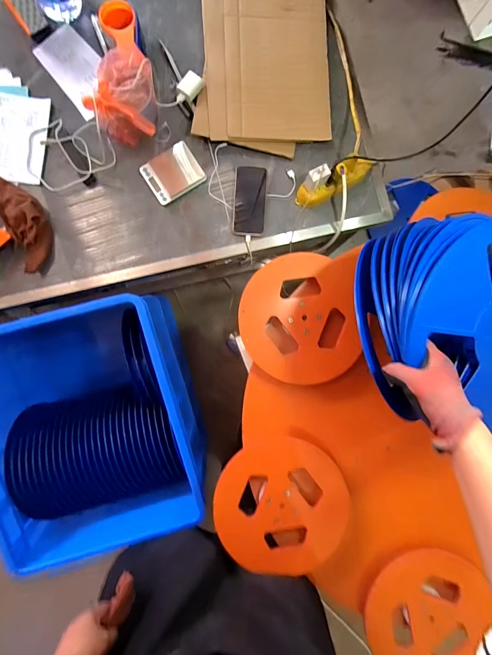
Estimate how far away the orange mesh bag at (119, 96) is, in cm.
67.1
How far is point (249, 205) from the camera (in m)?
0.727
